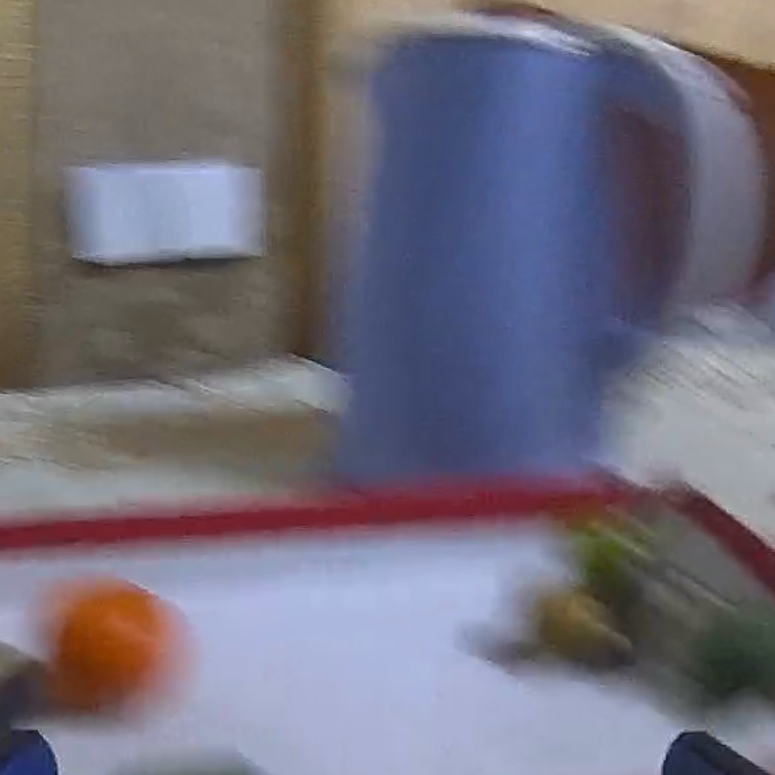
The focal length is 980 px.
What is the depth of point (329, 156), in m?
0.991
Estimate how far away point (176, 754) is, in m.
0.281
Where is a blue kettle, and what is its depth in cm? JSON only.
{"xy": [561, 185], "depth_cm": 42.3}
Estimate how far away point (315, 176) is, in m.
0.990
